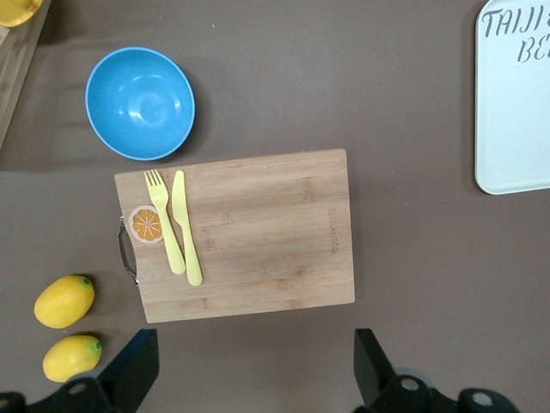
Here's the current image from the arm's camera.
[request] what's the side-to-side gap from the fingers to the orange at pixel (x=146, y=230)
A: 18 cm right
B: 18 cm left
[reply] B
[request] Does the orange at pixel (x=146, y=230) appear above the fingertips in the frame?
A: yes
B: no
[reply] A
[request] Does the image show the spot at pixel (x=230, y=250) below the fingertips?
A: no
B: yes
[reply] A
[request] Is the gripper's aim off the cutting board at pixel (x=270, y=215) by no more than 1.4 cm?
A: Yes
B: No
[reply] B
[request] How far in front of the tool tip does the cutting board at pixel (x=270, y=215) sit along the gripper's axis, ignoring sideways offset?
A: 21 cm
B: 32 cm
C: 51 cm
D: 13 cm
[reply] B
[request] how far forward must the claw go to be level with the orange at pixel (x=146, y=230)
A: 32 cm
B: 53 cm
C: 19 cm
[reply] A
